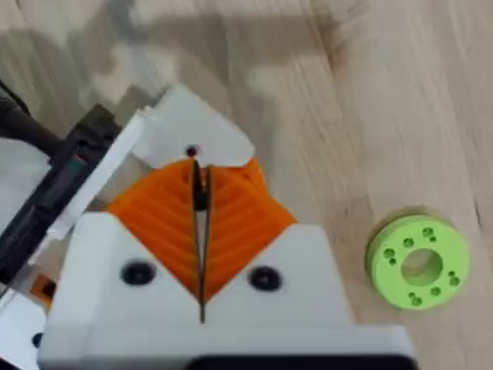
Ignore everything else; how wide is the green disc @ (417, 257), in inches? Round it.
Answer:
around 3in
